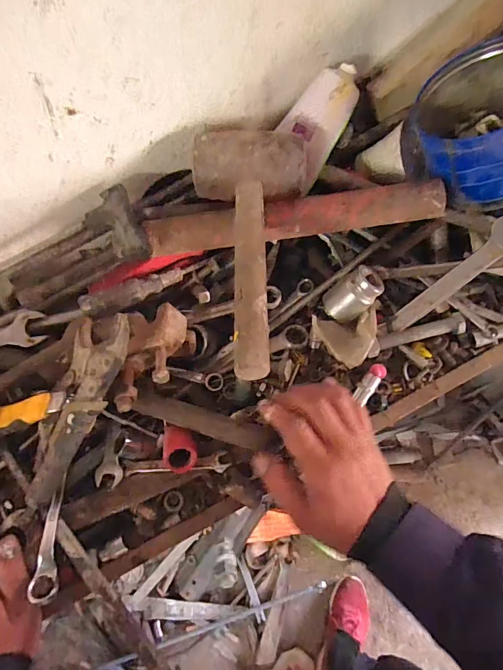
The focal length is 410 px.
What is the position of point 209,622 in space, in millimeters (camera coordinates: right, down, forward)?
(-123, 850, 1223)

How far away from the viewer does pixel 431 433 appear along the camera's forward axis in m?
1.31

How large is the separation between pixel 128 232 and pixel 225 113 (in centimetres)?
16.9

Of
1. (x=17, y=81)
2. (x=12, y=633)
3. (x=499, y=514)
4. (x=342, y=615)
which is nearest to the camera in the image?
(x=17, y=81)

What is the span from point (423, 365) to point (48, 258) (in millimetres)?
449

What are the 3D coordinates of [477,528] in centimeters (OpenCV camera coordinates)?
(69.6, 59.7, 127.7)

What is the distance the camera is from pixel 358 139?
1.680ft

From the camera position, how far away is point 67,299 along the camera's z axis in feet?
1.67

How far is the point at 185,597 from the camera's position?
4.054 ft

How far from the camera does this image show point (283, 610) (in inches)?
48.10

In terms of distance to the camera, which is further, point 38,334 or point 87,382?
point 38,334

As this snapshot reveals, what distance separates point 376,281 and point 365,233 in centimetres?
7.6

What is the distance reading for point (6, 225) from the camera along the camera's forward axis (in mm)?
436

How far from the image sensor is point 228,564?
20.80 inches

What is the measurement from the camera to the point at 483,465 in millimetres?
1305

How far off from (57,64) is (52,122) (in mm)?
52

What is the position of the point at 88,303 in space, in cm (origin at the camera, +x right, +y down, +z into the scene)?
(-17.6, -3.4, 44.6)

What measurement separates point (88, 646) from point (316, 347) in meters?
1.31

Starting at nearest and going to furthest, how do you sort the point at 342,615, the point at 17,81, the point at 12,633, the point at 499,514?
the point at 17,81, the point at 12,633, the point at 342,615, the point at 499,514

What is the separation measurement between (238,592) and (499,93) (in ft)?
4.38

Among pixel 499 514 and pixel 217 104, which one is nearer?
pixel 217 104

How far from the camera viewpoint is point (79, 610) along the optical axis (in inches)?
49.46

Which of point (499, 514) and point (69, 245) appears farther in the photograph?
point (499, 514)
